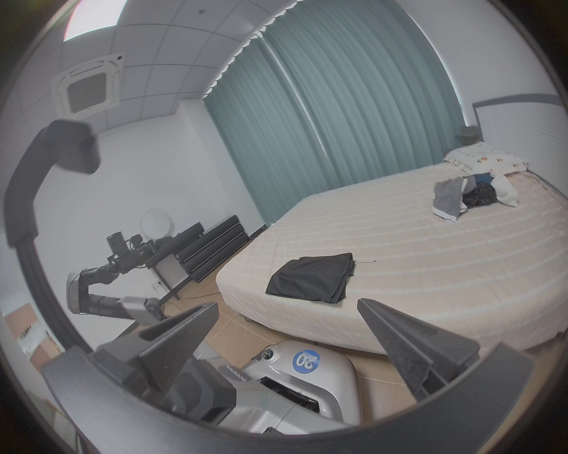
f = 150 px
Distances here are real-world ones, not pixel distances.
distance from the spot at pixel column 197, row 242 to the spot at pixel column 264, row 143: 179 centimetres
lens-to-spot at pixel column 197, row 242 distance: 211 centimetres
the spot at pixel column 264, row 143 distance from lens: 215 centimetres
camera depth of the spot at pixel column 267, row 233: 126 centimetres
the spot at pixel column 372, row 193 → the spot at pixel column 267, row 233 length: 88 centimetres
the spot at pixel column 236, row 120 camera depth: 215 centimetres
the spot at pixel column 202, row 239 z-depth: 217 centimetres
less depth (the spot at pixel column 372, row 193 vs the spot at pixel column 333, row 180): the spot at pixel column 372, row 193
